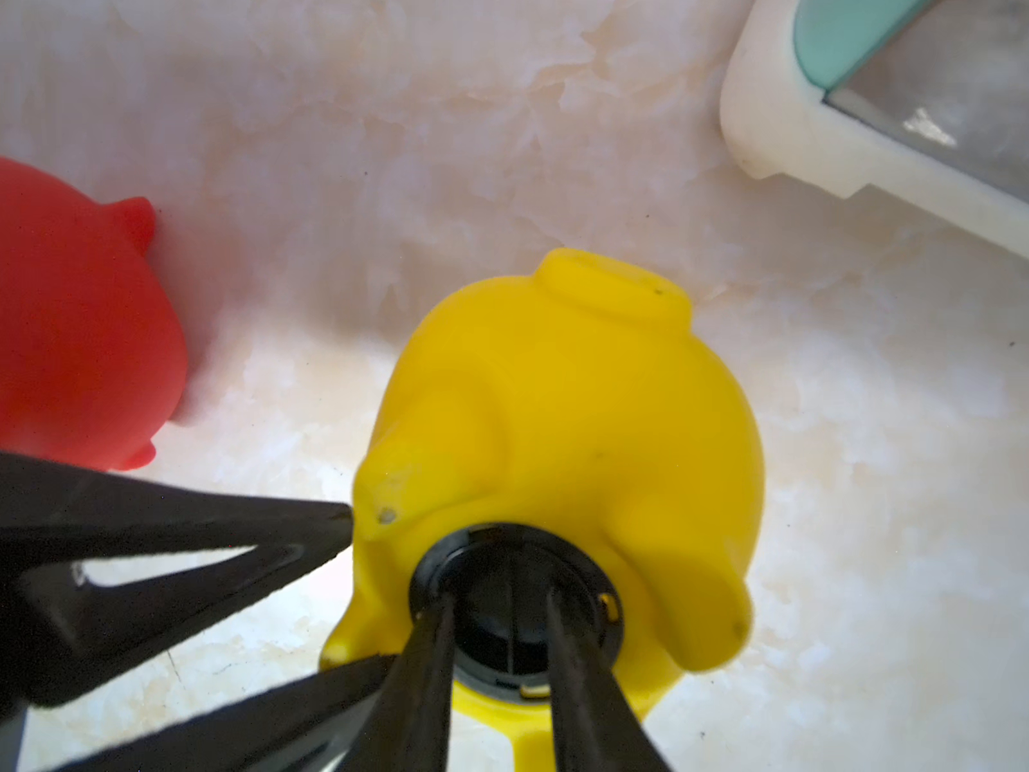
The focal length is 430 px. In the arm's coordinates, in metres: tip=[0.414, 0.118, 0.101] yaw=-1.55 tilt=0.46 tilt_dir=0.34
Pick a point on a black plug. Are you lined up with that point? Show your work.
Black plug: at (518, 557)
Going straight down, the gripper lands at: (501, 618)
Error right in the image ≈ 0.004 m
Error up in the image ≈ 0.016 m
Image right, in the arm's axes = (cos(yaw), sin(yaw)) = (cos(-1.55), sin(-1.55)) = (0.021, -1.000)
Image up, in the arm's axes = (-sin(yaw), cos(yaw)) = (1.000, 0.021)
Move = error right × image right + error up × image up = 0.004 × (0.021, -1.000) + 0.016 × (1.000, 0.021) = (0.016, -0.004) m
New position = tip + move = (0.414, 0.118) + (0.016, -0.004) = (0.430, 0.114) m
Distance to move = √(0.016² + (-0.004)²) = 0.016 m
Lined up (within 0.02 m)? 0.016 < 0.02, so yes
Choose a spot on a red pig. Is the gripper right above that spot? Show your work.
Red pig: at (17, 320)
Going straight down, the gripper lands at: (501, 618)
Error right in the image ≈ -0.146 m
Error up in the image ≈ 0.063 m
Image right, in the arm's axes = (cos(yaw), sin(yaw)) = (cos(-1.55), sin(-1.55)) = (0.021, -1.000)
Image up, in the arm's axes = (-sin(yaw), cos(yaw)) = (1.000, 0.021)
Move = error right × image right + error up × image up = -0.146 × (0.021, -1.000) + 0.063 × (1.000, 0.021) = (0.060, 0.147) m
New position = tip + move = (0.414, 0.118) + (0.060, 0.147) = (0.474, 0.265) m
Distance to move = √(0.060² + 0.147²) = 0.159 m
Lined up (within 0.02 m)? 0.159 ≥ 0.02, so no
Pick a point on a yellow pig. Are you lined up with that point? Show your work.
Yellow pig: at (564, 401)
Going straight down, the gripper lands at: (501, 618)
Error right in the image ≈ 0.013 m
Error up in the image ≈ 0.047 m
Image right, in the arm's axes = (cos(yaw), sin(yaw)) = (cos(-1.55), sin(-1.55)) = (0.021, -1.000)
Image up, in the arm's axes = (-sin(yaw), cos(yaw)) = (1.000, 0.021)
Move = error right × image right + error up × image up = 0.013 × (0.021, -1.000) + 0.047 × (1.000, 0.021) = (0.047, -0.012) m
New position = tip + move = (0.414, 0.118) + (0.047, -0.012) = (0.461, 0.106) m
Distance to move = √(0.047² + (-0.012)²) = 0.049 m
Lined up (within 0.02 m)? 0.049 ≥ 0.02, so no
